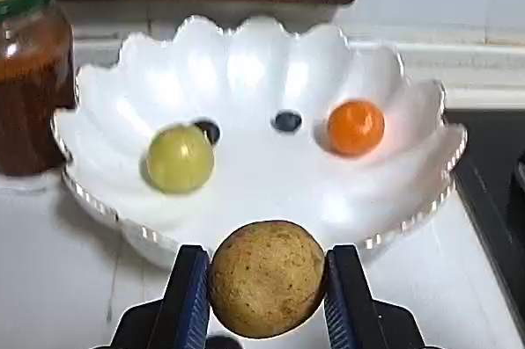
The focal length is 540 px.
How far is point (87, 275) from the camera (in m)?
0.33
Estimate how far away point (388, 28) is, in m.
0.51
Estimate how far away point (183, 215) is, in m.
0.36
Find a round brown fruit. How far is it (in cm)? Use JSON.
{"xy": [268, 279], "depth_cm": 10.7}
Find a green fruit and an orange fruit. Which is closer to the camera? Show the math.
Green fruit: at (180, 161), depth: about 36.4 cm
Orange fruit: at (355, 126), depth: about 40.5 cm
Compare the depths: 36.4 < 40.5
Closer to the camera: green fruit
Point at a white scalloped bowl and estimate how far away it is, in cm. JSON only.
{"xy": [359, 62], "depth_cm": 46.1}
